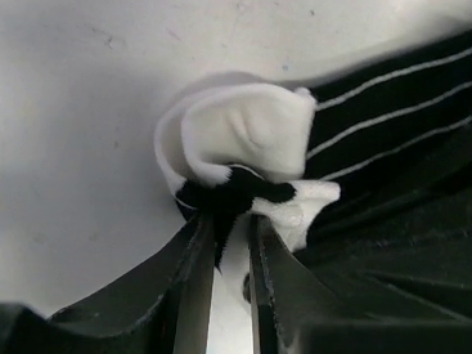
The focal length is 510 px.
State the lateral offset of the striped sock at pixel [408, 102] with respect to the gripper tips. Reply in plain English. Just about 60 millimeters right.
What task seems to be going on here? The gripper seems to be picking up or folding a black and white striped piece of clothing.
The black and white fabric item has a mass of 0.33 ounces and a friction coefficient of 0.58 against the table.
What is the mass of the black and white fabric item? 0.33 ounces
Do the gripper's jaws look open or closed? Nearly closed, with a narrow gap
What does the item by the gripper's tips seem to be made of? Soft knitted fabric
